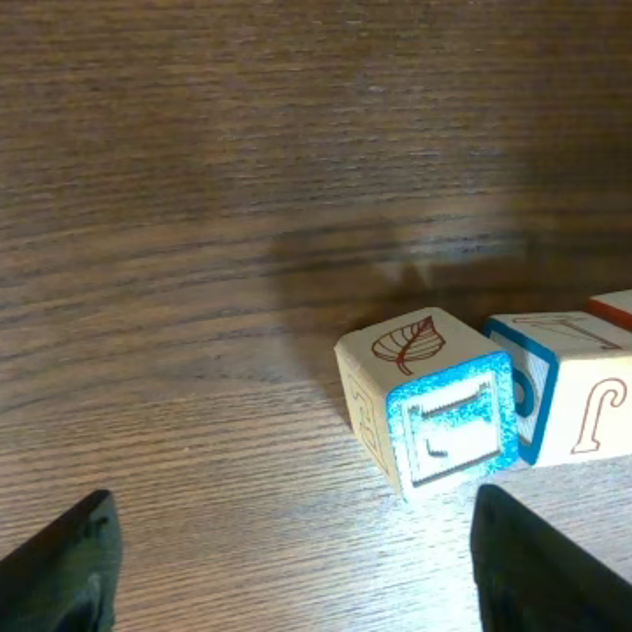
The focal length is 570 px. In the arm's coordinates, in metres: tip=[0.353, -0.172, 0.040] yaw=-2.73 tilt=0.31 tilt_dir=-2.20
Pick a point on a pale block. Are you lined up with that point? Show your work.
Pale block: at (425, 369)
Spot straight below the gripper: (242, 394)
Error right in the image ≈ 0.035 m
Error up in the image ≈ 0.014 m
Image right, in the arm's axes = (cos(yaw), sin(yaw)) = (cos(-2.73), sin(-2.73)) = (-0.916, -0.400)
Image up, in the arm's axes = (-sin(yaw), cos(yaw)) = (0.400, -0.916)
Move = error right * image right + error up * image up = 0.035 * (-0.916, -0.400) + 0.014 * (0.400, -0.916) = (-0.026, -0.027) m
Target = tip + move = (0.353, -0.172) + (-0.026, -0.027) = (0.327, -0.199) m
Length of the move = sqrt((-0.026)^2 + (-0.027)^2) = 0.037 m
Lined up (within 0.02 m)? 0.037 >= 0.02, so no
